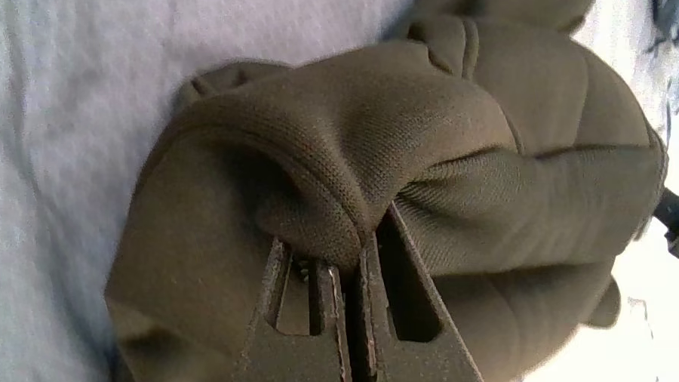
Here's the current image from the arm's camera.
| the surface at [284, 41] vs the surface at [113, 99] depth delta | 7.7 centimeters |
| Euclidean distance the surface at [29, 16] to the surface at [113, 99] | 4.3 centimeters |
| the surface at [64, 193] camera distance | 19.2 centimeters |
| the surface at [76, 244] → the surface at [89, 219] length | 1.2 centimeters |
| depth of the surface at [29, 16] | 17.5 centimeters |
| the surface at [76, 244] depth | 19.8 centimeters |
